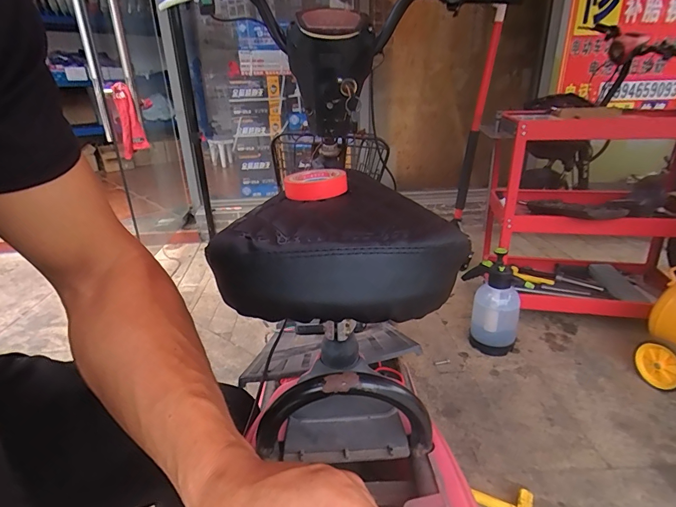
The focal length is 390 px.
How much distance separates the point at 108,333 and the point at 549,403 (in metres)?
1.174

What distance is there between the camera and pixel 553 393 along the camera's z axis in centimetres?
114.3

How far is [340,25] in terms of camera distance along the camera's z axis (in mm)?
662

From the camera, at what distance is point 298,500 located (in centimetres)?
18.5

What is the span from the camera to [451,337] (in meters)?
1.364

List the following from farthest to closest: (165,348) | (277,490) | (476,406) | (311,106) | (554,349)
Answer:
(554,349) → (476,406) → (311,106) → (165,348) → (277,490)

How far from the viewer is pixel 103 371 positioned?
264mm

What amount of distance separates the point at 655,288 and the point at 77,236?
1917mm

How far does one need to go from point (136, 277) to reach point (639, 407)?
51.31 inches

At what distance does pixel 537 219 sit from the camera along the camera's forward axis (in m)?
1.293

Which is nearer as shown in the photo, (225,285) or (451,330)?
(225,285)

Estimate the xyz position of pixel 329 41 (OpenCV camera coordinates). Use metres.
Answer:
(-0.015, -0.356, 0.657)

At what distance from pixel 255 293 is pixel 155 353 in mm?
76

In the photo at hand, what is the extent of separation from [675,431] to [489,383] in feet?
1.476

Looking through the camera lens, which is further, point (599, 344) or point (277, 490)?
point (599, 344)

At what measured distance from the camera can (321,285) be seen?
261mm

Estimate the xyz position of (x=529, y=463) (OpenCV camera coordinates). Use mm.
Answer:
(454, 500, 930)

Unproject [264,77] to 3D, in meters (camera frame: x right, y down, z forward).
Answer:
(-0.345, -0.828, 1.839)

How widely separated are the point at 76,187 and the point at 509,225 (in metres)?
1.288

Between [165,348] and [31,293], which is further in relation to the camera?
[31,293]

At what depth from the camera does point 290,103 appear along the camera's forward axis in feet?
6.284

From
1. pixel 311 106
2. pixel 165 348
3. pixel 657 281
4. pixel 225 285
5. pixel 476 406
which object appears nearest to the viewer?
pixel 165 348

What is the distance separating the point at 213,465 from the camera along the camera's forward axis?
0.700 feet
